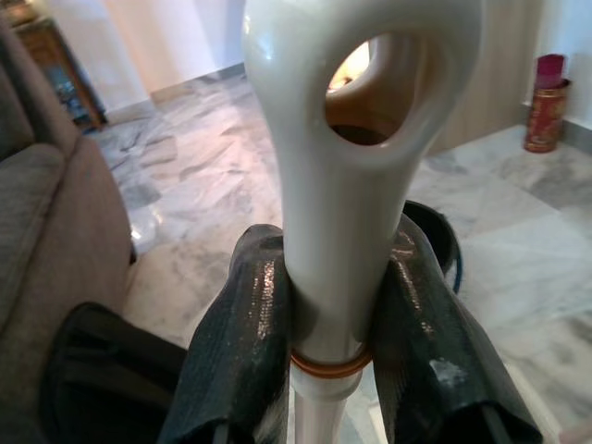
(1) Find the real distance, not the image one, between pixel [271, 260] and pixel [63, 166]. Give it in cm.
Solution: 105 centimeters
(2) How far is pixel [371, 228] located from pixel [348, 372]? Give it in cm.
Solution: 4 centimeters
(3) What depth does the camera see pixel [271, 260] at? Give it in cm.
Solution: 8 centimeters
